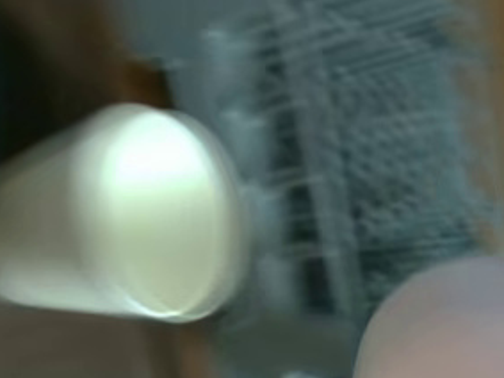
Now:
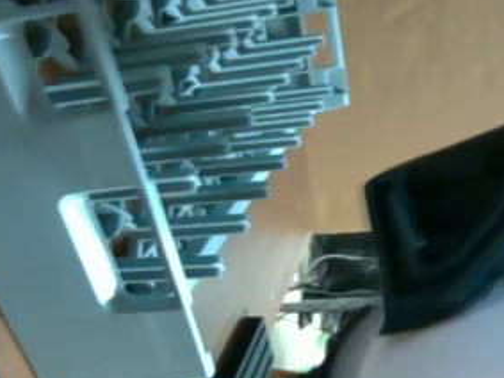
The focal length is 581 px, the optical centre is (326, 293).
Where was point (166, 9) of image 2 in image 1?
[363, 223]
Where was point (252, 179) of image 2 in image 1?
hidden
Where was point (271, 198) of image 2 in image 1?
hidden
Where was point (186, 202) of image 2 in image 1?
hidden
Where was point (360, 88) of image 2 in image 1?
out of view
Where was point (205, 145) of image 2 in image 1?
hidden
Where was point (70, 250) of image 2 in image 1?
out of view
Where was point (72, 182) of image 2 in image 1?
[298, 362]
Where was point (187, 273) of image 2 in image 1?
out of view
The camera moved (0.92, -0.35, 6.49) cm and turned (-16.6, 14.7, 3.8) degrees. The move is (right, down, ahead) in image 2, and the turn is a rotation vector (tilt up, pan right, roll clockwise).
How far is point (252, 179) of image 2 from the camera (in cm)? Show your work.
Match in image 1: hidden, so can't triangulate
Depth ≈ 44.9 cm
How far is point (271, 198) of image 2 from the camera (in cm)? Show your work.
Match in image 1: hidden, so can't triangulate
Depth ≈ 72.2 cm
